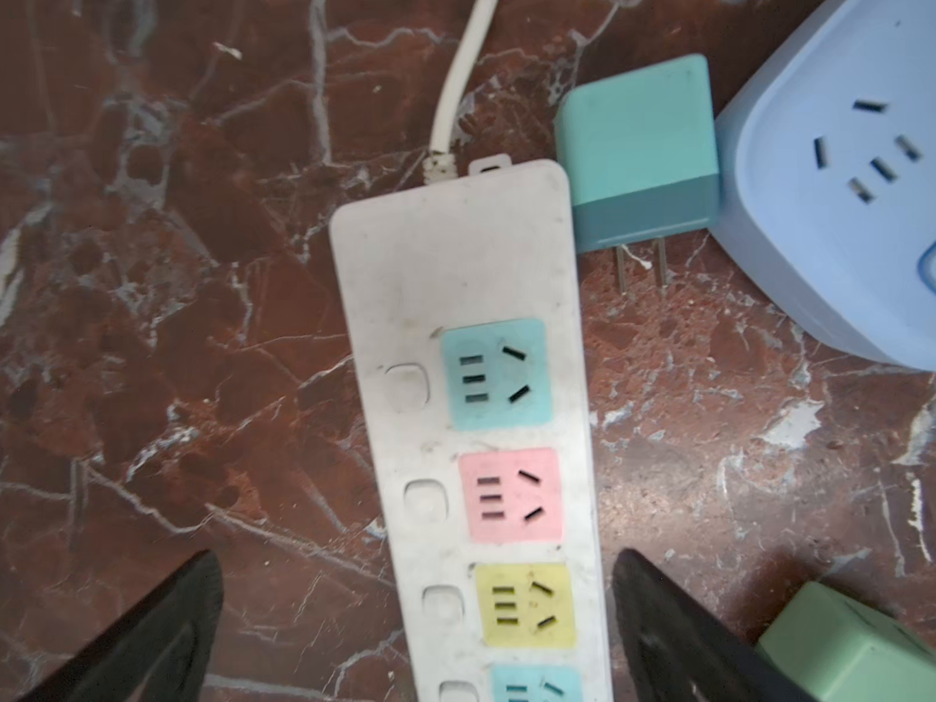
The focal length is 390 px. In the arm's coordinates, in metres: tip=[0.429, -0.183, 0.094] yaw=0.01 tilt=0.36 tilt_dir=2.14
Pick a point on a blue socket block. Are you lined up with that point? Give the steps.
Blue socket block: at (860, 244)
Going straight down, the gripper lands at: (441, 474)
Error right in the image ~ 0.116 m
Error up in the image ~ 0.075 m
Image right, in the arm's axes = (cos(yaw), sin(yaw)) = (cos(0.01), sin(0.01)) = (1.000, 0.010)
Image up, in the arm's axes = (-sin(yaw), cos(yaw)) = (-0.010, 1.000)
Move = error right * image right + error up * image up = 0.116 * (1.000, 0.010) + 0.075 * (-0.010, 1.000) = (0.115, 0.076) m
New position = tip + move = (0.429, -0.183) + (0.115, 0.076) = (0.544, -0.107) m
Length of the move = sqrt(0.115**2 + 0.076**2) = 0.138 m
Lined up (within 0.02 m)? 0.138 >= 0.02, so no
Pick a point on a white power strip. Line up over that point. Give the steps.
White power strip: at (465, 273)
Going straight down, the gripper lands at: (441, 474)
Error right in the image ~ 0.008 m
Error up in the image ~ 0.067 m
Image right, in the arm's axes = (cos(yaw), sin(yaw)) = (cos(0.01), sin(0.01)) = (1.000, 0.010)
Image up, in the arm's axes = (-sin(yaw), cos(yaw)) = (-0.010, 1.000)
Move = error right * image right + error up * image up = 0.008 * (1.000, 0.010) + 0.067 * (-0.010, 1.000) = (0.007, 0.067) m
New position = tip + move = (0.429, -0.183) + (0.007, 0.067) = (0.436, -0.116) m
Length of the move = sqrt(0.007**2 + 0.067**2) = 0.067 m
Lined up already (within 0.02 m)? 0.067 >= 0.02, so no
